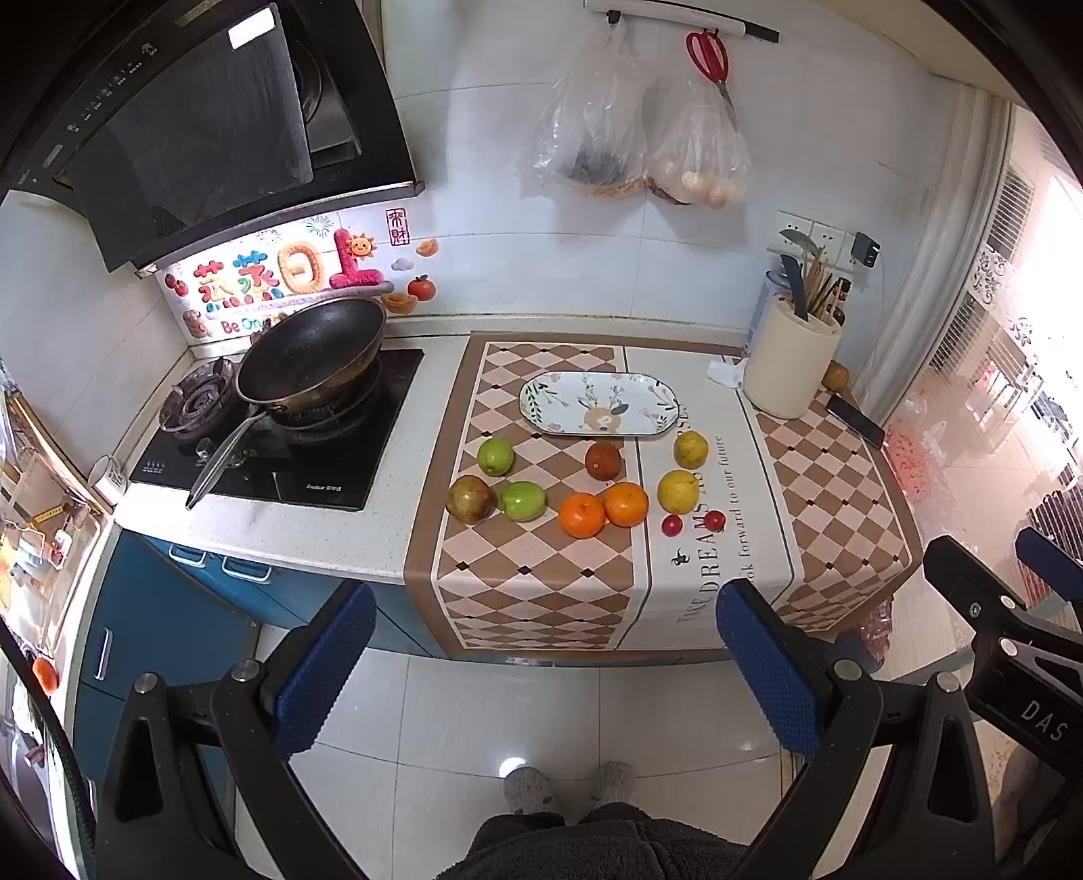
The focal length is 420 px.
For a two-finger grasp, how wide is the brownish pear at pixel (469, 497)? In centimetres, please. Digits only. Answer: 6.6
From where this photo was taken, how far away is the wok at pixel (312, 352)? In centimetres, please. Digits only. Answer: 73.5
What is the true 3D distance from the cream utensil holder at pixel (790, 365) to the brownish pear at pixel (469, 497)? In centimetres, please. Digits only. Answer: 59.4
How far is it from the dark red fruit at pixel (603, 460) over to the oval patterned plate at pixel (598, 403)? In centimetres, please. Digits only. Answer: 16.9
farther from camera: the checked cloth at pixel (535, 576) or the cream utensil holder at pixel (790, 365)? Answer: cream utensil holder
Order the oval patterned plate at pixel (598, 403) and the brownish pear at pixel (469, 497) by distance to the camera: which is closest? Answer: brownish pear
